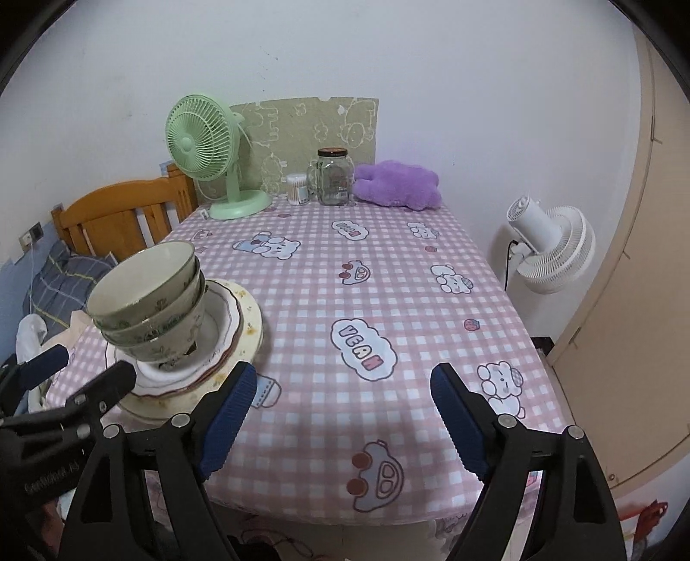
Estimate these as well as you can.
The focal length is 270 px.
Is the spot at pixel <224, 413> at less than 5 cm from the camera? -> no
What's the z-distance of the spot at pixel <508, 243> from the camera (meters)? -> 0.785 m
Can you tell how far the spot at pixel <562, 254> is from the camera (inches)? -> 19.9 in
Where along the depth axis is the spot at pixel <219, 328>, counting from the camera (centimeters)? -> 27.1 cm
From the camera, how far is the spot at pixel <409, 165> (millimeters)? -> 611 mm
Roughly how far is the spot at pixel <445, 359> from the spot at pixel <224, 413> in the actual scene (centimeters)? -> 26.2 cm
